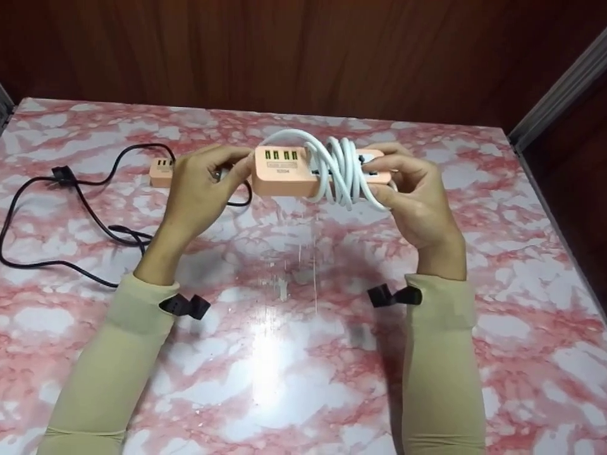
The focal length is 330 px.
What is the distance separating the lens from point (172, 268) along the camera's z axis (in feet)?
1.27

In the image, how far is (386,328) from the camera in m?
0.54

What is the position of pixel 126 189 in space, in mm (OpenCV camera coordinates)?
(-330, -71, 589)

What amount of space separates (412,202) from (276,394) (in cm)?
31.3

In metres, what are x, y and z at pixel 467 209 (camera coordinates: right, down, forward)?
(0.322, -0.036, 0.701)

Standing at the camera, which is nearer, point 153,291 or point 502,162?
point 153,291

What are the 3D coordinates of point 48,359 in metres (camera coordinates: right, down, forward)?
(-0.355, 0.184, 0.425)

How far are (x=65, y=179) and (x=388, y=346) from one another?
608mm

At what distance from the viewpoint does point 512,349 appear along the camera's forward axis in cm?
56.1

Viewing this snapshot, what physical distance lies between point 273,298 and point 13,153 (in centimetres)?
57.9

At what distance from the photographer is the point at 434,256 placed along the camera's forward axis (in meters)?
0.42

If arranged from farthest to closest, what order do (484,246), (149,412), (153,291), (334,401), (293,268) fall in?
(484,246) → (293,268) → (334,401) → (149,412) → (153,291)

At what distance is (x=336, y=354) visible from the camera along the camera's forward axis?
0.51 meters

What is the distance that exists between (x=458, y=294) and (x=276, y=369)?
0.26m

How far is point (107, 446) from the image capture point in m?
0.35

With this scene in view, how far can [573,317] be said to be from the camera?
1.998 ft

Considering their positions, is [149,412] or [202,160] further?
[149,412]

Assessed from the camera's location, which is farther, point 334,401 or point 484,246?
point 484,246

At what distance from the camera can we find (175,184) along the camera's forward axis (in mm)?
377

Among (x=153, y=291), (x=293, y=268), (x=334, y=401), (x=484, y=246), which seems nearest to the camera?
(x=153, y=291)

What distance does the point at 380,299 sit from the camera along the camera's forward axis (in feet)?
1.43

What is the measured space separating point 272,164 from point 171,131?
1.385 ft

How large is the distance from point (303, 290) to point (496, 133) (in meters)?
0.63
